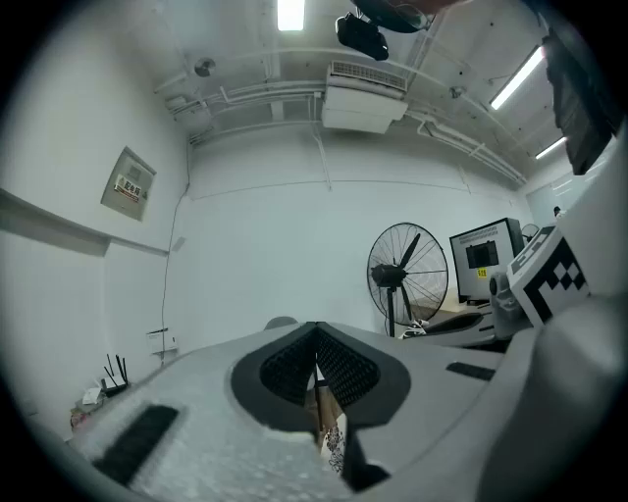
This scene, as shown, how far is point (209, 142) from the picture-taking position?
1.68 meters

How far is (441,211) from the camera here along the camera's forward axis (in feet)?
5.76

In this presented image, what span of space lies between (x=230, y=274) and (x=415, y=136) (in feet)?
12.39

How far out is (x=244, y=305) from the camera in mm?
1300

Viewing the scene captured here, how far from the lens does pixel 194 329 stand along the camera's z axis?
3.845ft

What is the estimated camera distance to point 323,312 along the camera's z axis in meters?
1.35

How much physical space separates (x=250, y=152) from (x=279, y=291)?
6.082ft

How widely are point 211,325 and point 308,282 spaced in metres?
1.08

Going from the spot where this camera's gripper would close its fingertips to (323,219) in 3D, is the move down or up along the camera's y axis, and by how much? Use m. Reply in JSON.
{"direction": "up", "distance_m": 0.386}

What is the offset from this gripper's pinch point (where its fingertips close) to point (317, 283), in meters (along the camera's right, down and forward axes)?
(0.003, 0.274, 1.299)

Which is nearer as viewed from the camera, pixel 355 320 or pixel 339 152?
pixel 355 320

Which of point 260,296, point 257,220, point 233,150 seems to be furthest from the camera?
point 233,150

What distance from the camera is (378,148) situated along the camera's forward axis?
6.270 feet

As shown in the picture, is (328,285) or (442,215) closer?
(328,285)

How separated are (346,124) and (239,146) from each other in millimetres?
1525

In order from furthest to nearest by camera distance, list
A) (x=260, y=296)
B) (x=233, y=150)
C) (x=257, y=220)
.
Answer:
(x=233, y=150), (x=257, y=220), (x=260, y=296)

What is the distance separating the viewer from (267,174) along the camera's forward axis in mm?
1654

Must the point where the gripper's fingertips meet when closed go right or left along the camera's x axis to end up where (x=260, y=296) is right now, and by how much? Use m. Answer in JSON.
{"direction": "left", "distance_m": 0.541}

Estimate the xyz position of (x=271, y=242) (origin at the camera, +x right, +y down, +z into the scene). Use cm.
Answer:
(-45.6, -7.5, 146.6)

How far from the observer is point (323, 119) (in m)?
1.59

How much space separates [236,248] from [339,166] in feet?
5.18

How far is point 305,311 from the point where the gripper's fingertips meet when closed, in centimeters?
134.1

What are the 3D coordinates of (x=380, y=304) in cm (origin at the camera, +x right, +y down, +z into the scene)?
(60.8, 52.0, 130.3)

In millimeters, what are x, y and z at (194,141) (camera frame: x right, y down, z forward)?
(-1809, -1619, 1539)

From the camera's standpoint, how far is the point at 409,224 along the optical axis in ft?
3.33

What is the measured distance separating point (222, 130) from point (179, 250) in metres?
1.80

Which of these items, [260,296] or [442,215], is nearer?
[260,296]
